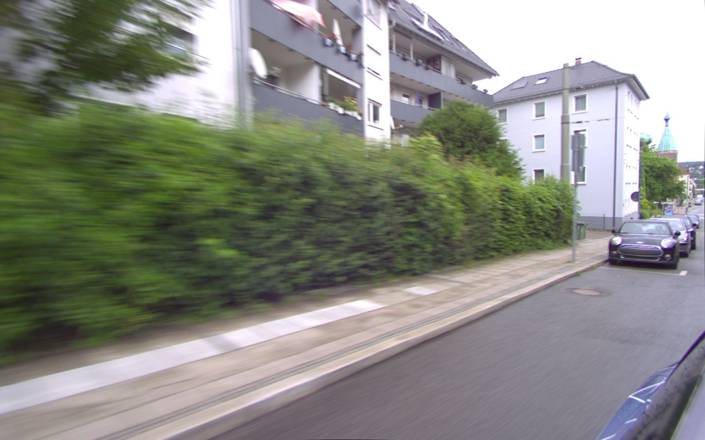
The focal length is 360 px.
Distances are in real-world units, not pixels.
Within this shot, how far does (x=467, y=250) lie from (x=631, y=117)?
3327 centimetres

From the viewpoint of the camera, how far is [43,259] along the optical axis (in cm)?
323

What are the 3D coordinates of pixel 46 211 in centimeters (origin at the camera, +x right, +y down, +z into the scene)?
(-273, -3, 330)

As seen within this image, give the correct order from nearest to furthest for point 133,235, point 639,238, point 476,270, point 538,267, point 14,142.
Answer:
point 14,142 < point 133,235 < point 476,270 < point 538,267 < point 639,238

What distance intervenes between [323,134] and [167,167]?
262 centimetres

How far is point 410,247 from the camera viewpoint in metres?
7.77

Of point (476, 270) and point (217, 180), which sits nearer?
point (217, 180)

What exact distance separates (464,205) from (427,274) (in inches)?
89.8

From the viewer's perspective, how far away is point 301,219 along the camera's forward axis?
18.6ft

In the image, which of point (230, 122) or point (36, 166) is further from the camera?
point (230, 122)

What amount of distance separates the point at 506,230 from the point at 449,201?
4385mm

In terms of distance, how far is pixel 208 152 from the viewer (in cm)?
445

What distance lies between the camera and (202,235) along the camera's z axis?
4.42 metres

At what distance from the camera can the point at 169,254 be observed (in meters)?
4.29

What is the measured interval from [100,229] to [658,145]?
103 metres

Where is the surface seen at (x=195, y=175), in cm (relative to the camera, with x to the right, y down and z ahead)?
(-178, -45, 426)

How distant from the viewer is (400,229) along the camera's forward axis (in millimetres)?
7204

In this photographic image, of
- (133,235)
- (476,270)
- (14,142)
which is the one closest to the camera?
(14,142)

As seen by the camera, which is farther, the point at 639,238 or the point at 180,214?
the point at 639,238

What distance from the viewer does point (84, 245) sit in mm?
3524

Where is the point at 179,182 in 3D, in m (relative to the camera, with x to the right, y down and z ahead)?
(-1.93, -0.37, 4.18)

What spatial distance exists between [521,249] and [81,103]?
13.3 meters

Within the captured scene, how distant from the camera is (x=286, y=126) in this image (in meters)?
5.22
